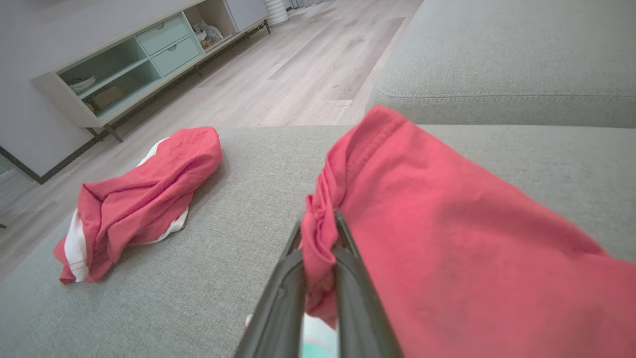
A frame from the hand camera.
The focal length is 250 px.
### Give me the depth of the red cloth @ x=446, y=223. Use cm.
Around 12.8 cm.

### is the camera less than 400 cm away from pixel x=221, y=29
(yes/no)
Yes.

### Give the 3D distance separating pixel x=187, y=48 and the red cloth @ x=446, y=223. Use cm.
Around 227.8 cm.

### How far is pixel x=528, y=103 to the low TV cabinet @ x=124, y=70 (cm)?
Around 213.9 cm.

